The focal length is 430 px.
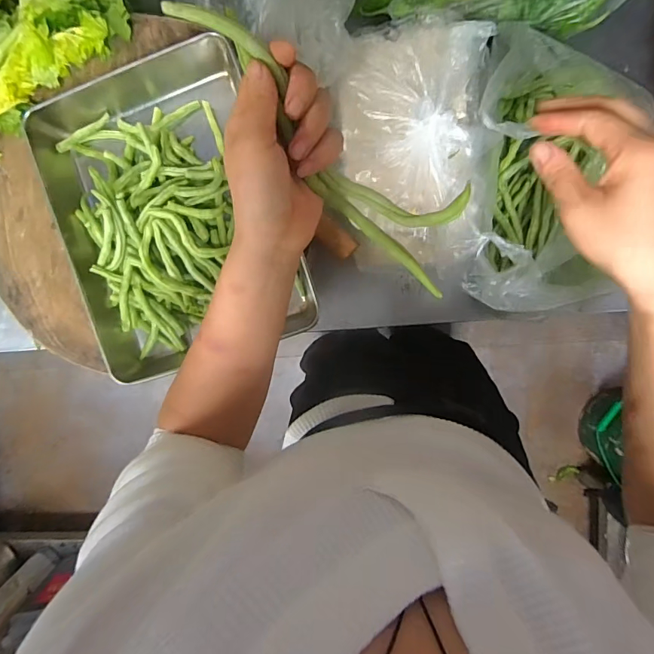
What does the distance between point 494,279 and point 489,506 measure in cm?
25.9

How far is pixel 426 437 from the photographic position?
1.225ft

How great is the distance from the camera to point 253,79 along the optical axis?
0.273 meters

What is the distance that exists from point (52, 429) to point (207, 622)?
57.38 inches

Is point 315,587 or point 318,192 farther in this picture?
point 318,192

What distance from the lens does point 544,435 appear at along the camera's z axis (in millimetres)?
1355

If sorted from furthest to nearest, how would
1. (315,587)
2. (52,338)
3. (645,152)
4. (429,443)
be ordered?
(52,338), (429,443), (645,152), (315,587)

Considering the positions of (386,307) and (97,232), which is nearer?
(97,232)

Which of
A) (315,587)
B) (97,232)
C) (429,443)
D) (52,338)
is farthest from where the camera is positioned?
(52,338)

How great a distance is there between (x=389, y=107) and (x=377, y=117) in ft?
0.057

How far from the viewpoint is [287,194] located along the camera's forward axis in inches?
11.39

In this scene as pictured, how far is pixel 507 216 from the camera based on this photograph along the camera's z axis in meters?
0.583

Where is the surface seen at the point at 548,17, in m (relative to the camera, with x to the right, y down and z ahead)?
(0.268, -0.375, 0.513)

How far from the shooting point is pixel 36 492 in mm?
1405

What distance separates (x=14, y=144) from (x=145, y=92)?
0.606 feet

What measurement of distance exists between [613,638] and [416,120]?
47.8 cm

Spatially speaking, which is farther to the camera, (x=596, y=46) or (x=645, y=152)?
(x=596, y=46)

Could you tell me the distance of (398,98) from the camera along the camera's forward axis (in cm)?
49.8

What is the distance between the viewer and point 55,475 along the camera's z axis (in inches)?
54.28

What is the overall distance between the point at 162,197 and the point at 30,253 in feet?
0.737

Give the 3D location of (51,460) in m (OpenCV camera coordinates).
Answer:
(-0.895, 0.431, 1.387)

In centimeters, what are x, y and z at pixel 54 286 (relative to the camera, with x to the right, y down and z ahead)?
(-36.8, -5.6, 56.7)

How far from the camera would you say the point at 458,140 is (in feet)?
1.609
